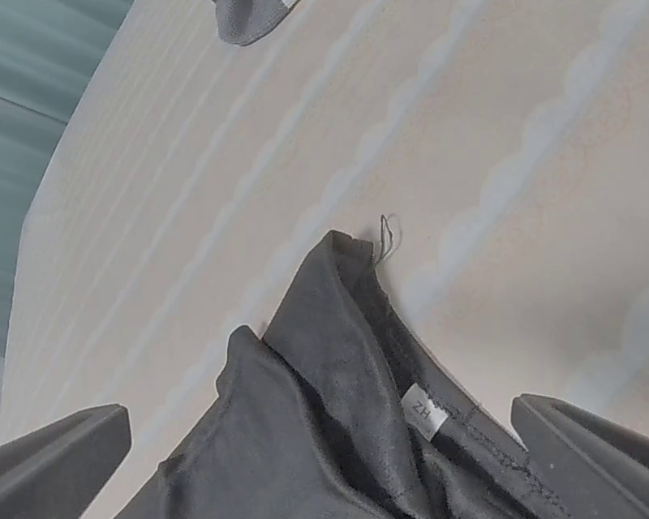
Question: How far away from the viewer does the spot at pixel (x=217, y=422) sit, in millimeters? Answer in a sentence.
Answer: The depth of the spot at pixel (x=217, y=422) is 236 millimeters.

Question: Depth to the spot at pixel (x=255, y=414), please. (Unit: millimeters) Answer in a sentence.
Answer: The distance from the camera to the spot at pixel (x=255, y=414) is 212 millimeters.

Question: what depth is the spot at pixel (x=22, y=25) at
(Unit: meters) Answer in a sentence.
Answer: Seen from the camera, the spot at pixel (x=22, y=25) lies at a depth of 1.082 meters.

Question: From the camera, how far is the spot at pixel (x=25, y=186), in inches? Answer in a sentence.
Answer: The camera sees the spot at pixel (x=25, y=186) at a depth of 59.7 inches.

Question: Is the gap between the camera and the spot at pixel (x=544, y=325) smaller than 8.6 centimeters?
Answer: no

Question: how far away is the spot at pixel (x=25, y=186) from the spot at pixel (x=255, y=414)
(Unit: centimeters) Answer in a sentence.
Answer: The straight-line distance between the spot at pixel (x=255, y=414) and the spot at pixel (x=25, y=186) is 182.8 centimeters.

